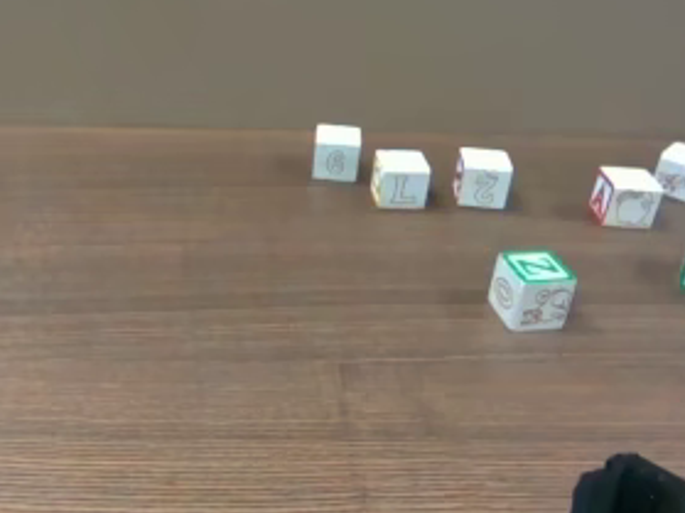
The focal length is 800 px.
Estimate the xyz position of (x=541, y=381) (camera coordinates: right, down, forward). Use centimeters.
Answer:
(9.1, 5.9, 40.0)

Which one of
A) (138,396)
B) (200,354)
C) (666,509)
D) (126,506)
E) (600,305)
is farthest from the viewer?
(600,305)

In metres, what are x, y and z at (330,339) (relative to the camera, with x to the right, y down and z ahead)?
(-0.008, 0.041, 0.404)

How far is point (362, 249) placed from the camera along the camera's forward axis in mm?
483

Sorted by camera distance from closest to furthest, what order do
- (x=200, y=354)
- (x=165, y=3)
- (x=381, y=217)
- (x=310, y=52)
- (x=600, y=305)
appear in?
(x=200, y=354) < (x=600, y=305) < (x=381, y=217) < (x=165, y=3) < (x=310, y=52)

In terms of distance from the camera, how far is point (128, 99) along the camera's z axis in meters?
0.59

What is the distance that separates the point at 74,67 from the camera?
57.5 cm

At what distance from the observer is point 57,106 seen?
0.59m

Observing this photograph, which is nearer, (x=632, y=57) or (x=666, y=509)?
(x=666, y=509)

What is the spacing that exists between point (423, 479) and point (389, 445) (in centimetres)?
2.1

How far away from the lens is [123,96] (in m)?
0.59

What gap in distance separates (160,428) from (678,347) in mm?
266

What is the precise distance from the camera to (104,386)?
1.155 ft

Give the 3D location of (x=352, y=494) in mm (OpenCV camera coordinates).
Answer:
(2, 93, 322)

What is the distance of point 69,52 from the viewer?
568 mm

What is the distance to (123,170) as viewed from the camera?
539mm

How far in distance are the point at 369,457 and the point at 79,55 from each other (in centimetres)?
38.8

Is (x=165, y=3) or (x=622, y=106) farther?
(x=622, y=106)

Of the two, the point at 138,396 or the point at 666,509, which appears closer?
the point at 666,509

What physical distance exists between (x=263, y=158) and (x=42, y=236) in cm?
18.3

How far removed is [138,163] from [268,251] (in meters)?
0.14

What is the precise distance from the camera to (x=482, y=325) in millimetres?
434

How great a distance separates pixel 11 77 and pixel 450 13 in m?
0.33
